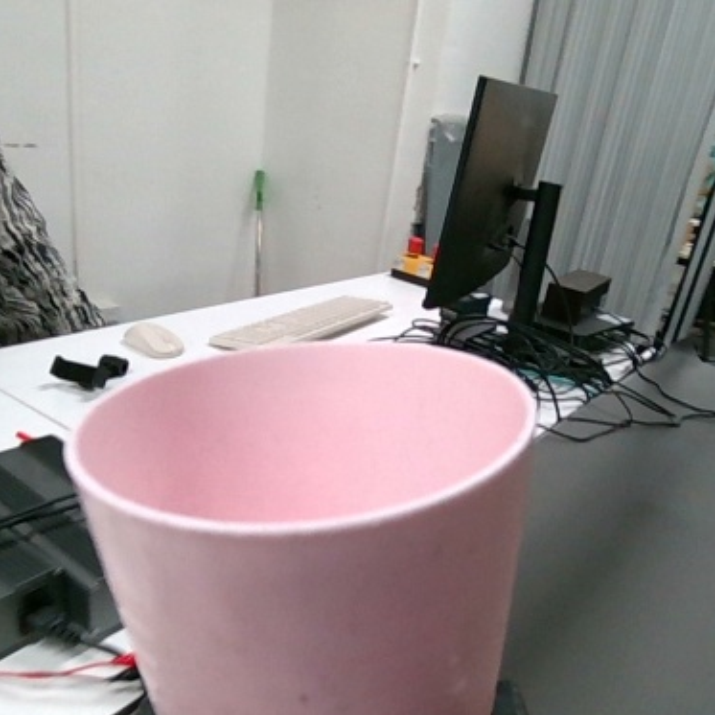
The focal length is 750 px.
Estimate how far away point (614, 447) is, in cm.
110.2
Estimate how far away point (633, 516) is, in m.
0.922
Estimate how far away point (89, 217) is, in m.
2.250
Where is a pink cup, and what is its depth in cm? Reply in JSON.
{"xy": [361, 612], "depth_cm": 9.3}
